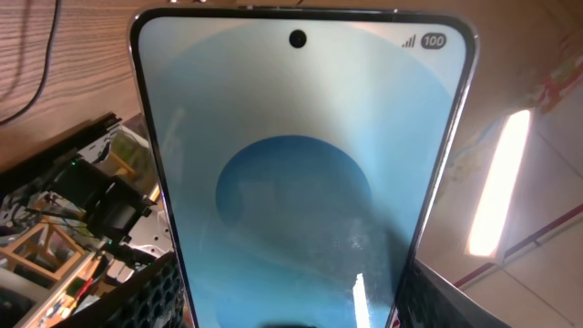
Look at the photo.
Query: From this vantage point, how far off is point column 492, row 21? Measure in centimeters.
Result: 69.5
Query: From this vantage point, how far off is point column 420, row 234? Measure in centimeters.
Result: 8.1
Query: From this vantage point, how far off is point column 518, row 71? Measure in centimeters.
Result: 73.9
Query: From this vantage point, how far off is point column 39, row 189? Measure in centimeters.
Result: 40.2
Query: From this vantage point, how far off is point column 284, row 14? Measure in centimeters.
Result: 6.0
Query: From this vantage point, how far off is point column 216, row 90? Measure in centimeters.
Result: 6.7
